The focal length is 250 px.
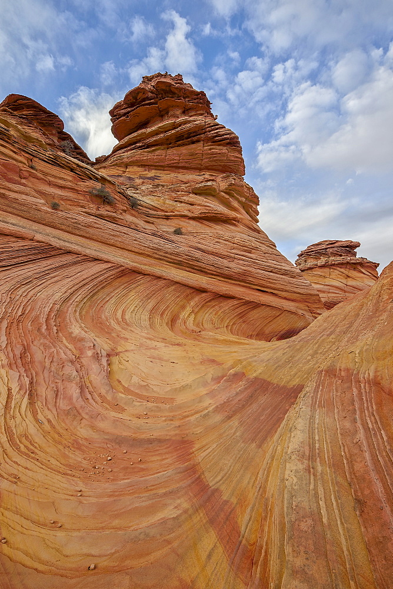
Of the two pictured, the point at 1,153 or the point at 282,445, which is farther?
the point at 1,153

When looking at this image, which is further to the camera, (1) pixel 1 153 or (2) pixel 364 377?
(1) pixel 1 153

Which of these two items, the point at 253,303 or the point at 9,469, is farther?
the point at 253,303

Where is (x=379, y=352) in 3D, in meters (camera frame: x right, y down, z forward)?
(2.83, 0.90, 3.87)

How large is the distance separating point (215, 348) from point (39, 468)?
5.13 metres

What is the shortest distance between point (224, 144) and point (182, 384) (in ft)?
69.0

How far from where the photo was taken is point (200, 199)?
1666 cm

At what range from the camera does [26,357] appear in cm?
534

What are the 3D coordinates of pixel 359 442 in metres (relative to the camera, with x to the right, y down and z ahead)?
(1.83, 1.66, 2.80)

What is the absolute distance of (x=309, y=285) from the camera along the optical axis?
555 inches

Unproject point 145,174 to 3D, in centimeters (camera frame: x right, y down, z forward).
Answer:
(-408, -960, 2003)

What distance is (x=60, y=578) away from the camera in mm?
2334

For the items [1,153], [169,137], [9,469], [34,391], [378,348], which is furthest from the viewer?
[169,137]

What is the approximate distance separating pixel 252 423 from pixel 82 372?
12.1 feet

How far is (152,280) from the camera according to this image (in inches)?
424

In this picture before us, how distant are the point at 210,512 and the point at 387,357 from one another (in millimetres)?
3187

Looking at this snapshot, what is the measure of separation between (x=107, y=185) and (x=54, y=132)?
21.9 metres

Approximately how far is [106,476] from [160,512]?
36.8 inches

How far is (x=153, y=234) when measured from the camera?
40.0 feet

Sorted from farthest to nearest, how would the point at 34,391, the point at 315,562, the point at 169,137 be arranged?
the point at 169,137, the point at 34,391, the point at 315,562

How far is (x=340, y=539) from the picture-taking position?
2.14 m

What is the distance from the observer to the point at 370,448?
2.70 metres

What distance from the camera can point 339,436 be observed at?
3.01m
